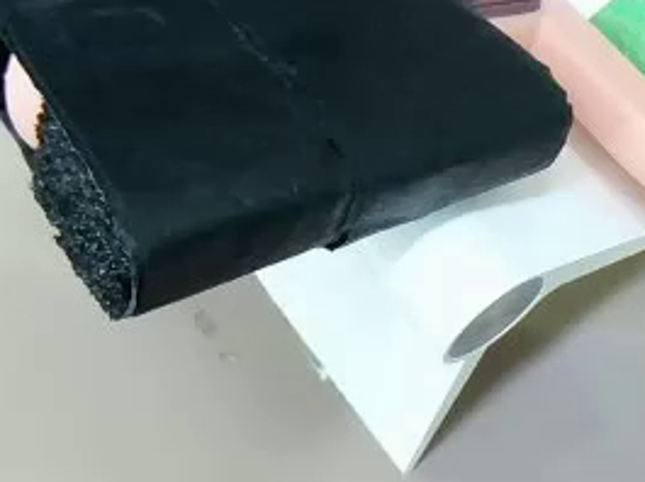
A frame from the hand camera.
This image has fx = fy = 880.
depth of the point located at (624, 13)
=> 0.182 meters
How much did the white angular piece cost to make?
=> The photo doesn't show what the white piece cost to make, so I can't tell.
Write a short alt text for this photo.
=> Black-wrapped pad above a white angular piece
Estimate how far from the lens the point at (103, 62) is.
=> 0.125 meters
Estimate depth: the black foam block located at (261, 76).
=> 0.131 meters
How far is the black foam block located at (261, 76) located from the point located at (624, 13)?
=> 0.094 meters
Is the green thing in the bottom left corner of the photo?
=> No, the green thing is in the top right corner.
